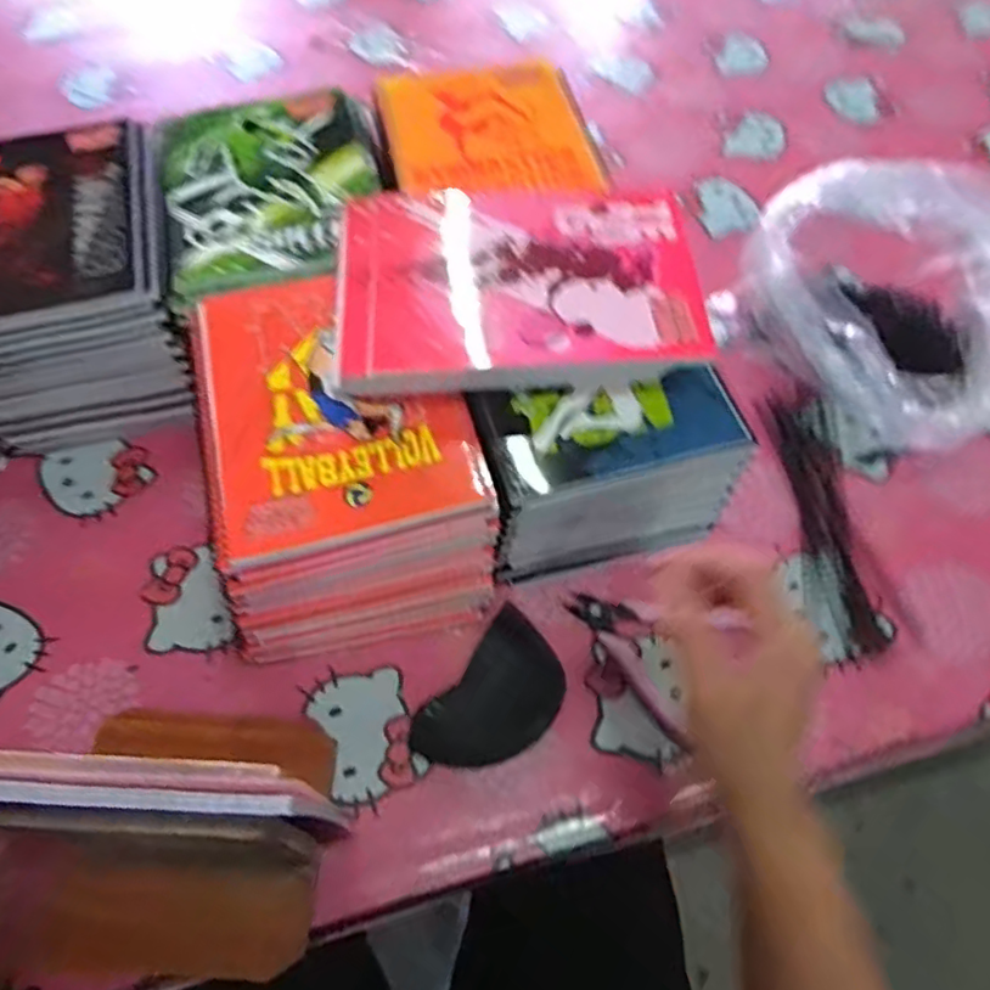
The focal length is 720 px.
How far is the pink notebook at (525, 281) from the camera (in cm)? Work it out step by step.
Edges: (336, 298), (699, 278)
Real size ≈ 22.9 cm
Size in the image = √((699 − 336)² + (298 − 278)²) = 364 px
Distance from the camera = focal length × real size / size in the image = 720 × 22.9 / 364 = 45.3 cm
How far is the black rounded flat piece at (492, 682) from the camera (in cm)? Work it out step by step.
Edges: (539, 631), (430, 764)
Real size ≈ 10.7 cm
Size in the image = √((539 − 430)² + (764 − 631)²) = 172 px
Distance from the camera = focal length × real size / size in the image = 720 × 10.7 / 172 = 44.8 cm
